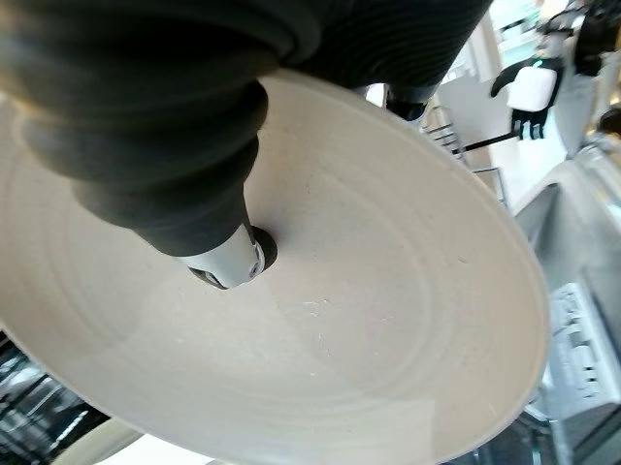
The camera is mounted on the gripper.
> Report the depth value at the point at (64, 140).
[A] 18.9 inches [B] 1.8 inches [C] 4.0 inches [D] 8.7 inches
[B]
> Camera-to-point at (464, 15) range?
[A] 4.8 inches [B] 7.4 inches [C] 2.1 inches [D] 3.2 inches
[D]
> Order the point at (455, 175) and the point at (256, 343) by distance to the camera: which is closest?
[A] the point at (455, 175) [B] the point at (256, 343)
[A]
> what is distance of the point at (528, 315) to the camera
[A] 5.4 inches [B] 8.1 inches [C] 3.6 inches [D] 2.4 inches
[C]
